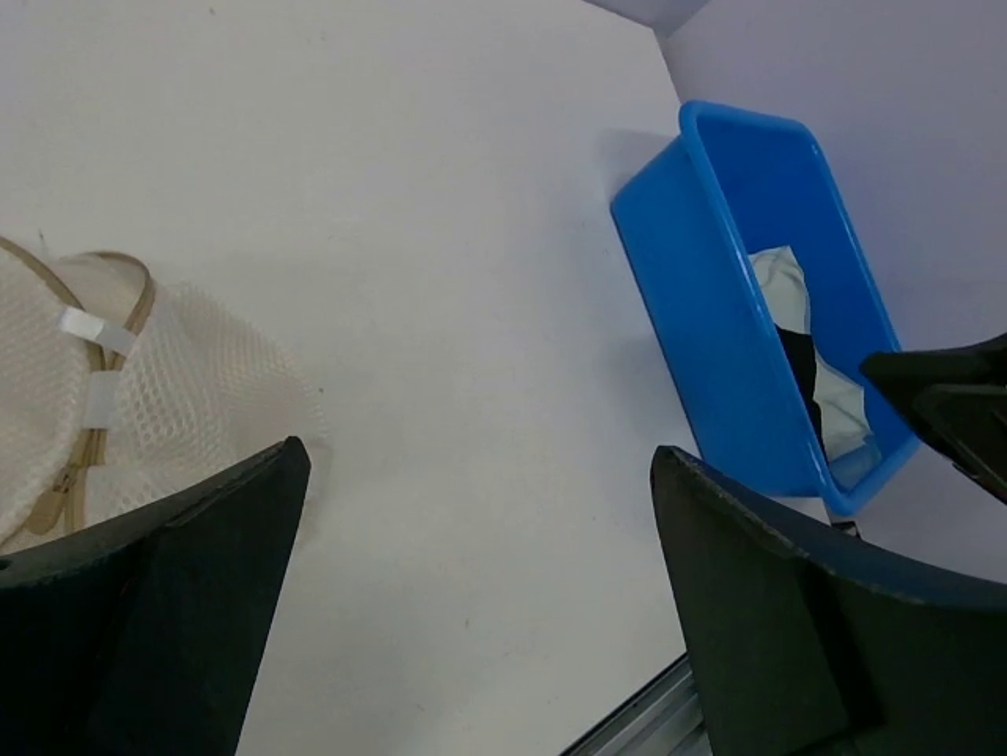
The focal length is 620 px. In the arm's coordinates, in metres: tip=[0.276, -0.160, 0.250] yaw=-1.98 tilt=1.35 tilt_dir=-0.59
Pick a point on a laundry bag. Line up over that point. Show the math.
Laundry bag: pixel (137, 389)
Where the gripper would land: (210, 551)
Gap right in the image ≈ -0.058 m
Gap up in the image ≈ 0.053 m
Image right, in the arm's axes = (cos(yaw), sin(yaw)) = (cos(-1.98), sin(-1.98)) = (-0.398, -0.917)
Image up, in the arm's axes = (-sin(yaw), cos(yaw)) = (0.917, -0.398)
Move = gap right · image right + gap up · image up = -0.058 · (-0.398, -0.917) + 0.053 · (0.917, -0.398) = (0.072, 0.032) m
Target = tip + move = (0.276, -0.160) + (0.072, 0.032) = (0.348, -0.128) m
Distance to move = √(0.072² + 0.032²) = 0.079 m
Lined up already (within 0.02 m)? 0.079 ≥ 0.02, so no
